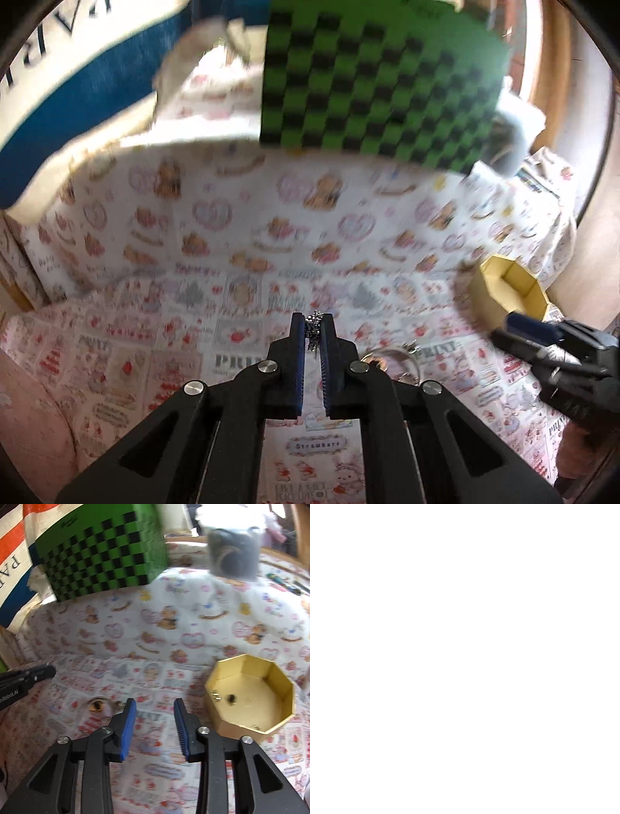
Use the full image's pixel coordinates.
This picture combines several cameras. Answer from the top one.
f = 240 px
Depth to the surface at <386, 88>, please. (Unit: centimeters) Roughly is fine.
About 11 centimeters.
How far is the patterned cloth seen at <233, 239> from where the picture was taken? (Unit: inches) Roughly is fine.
About 8 inches.
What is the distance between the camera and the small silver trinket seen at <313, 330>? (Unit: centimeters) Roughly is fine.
About 12 centimeters.
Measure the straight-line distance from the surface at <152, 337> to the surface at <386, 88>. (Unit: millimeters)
About 267 millimeters.
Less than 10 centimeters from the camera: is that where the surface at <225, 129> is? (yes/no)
No.
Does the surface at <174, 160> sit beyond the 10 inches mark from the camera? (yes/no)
No.
